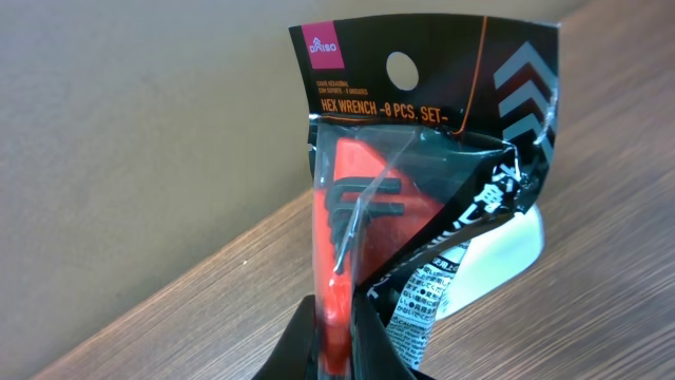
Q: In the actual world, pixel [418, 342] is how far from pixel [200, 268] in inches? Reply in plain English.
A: Just about 11.6 in.
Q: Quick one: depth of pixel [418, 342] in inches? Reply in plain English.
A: Maybe 4.0 in.
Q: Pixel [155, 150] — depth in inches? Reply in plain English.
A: 10.3 in or so.
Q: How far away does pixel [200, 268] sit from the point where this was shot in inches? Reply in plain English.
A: About 13.5 in from the camera.
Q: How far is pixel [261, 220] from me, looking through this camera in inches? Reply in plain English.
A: 14.1 in from the camera.
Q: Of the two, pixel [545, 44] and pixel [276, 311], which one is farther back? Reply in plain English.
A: Pixel [276, 311] is more distant.
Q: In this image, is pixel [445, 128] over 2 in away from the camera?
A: Yes
